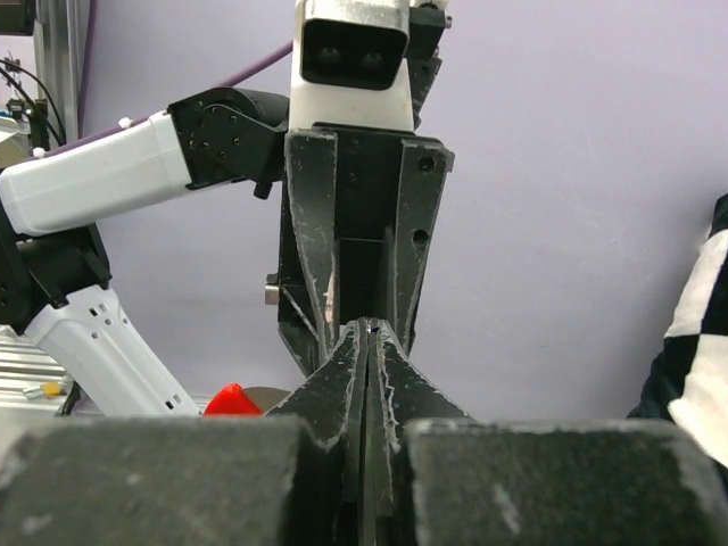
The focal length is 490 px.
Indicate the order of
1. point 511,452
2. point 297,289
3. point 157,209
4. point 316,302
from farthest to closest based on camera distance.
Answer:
1. point 157,209
2. point 297,289
3. point 316,302
4. point 511,452

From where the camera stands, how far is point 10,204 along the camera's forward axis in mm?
384

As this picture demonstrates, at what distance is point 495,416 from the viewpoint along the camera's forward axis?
813 mm

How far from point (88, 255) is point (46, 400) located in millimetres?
400

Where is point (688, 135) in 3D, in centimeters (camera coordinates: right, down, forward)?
(45.9, -19.4, 68.0)

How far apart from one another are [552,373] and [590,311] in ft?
0.393

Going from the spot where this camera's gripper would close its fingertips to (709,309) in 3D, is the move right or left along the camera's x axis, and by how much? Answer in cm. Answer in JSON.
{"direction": "right", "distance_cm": 40.7}

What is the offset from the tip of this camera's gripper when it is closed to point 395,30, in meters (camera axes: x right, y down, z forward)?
(0.011, -0.111, 0.039)

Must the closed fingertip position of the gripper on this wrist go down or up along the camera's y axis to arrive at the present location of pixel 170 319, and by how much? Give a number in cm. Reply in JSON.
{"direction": "down", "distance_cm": 5.0}

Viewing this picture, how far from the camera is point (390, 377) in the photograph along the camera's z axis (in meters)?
0.098

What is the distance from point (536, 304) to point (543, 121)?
0.270 metres

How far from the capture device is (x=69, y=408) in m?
0.698

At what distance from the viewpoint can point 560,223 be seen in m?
0.710

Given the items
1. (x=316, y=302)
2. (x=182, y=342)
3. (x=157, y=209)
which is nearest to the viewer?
(x=316, y=302)

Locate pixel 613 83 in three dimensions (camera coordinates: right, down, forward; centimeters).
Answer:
(33.6, -25.4, 64.9)

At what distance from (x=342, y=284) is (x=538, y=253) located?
1.806 feet

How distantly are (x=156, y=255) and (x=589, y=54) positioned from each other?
25.36 inches

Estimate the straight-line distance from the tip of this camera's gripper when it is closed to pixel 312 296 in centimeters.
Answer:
5.9

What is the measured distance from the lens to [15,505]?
0.031 metres

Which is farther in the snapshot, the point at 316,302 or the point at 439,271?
the point at 439,271

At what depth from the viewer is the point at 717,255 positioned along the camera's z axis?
601mm

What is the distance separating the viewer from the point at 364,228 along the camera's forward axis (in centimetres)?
23.4

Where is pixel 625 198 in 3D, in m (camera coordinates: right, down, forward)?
(0.380, -0.108, 0.704)

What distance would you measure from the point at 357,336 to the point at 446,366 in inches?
26.50

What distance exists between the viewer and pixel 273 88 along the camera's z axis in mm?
611

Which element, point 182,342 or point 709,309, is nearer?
point 709,309

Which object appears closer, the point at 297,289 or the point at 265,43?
the point at 297,289
